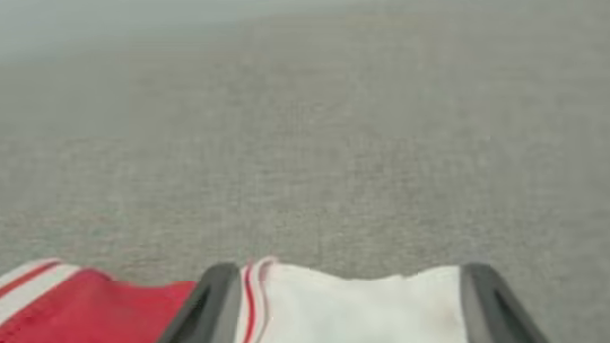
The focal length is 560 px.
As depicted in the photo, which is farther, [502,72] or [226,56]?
[226,56]

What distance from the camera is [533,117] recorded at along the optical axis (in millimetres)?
246

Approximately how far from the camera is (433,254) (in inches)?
7.81

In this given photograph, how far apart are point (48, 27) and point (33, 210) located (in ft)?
1.284

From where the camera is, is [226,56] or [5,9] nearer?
[226,56]

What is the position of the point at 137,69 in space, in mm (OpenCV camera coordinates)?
(-104, -62, 360)

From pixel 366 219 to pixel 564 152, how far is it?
88 millimetres

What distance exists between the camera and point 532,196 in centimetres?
21.0

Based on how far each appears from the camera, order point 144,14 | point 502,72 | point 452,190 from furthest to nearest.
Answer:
point 144,14 > point 502,72 > point 452,190

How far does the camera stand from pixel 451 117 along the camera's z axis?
257 mm

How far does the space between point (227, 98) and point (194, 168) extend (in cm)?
5.8

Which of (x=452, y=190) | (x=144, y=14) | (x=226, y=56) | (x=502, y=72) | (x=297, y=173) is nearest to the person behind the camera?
(x=452, y=190)

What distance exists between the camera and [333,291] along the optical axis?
0.171 meters

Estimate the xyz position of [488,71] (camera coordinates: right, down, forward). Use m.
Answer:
(0.093, -0.050, 0.281)

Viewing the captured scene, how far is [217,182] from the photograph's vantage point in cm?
25.2

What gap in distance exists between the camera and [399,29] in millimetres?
332

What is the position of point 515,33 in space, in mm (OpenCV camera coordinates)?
(115, -75, 305)

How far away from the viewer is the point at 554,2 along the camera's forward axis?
32.8 centimetres

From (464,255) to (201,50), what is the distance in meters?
0.235

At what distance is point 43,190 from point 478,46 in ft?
0.767

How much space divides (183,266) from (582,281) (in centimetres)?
14.8

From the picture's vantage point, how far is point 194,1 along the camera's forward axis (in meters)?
0.570

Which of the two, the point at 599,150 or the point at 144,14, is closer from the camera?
the point at 599,150
